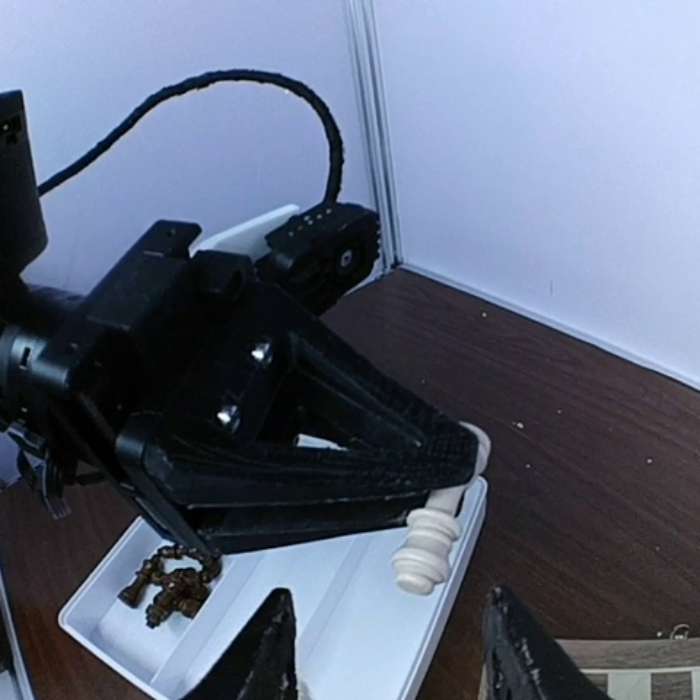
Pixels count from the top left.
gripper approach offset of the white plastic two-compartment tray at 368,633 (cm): 15.0
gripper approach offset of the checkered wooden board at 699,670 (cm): 6.7
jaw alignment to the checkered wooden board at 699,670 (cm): 21.1 to the right and 20.8 down
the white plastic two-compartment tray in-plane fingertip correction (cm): 1.4 to the left and 23.8 down
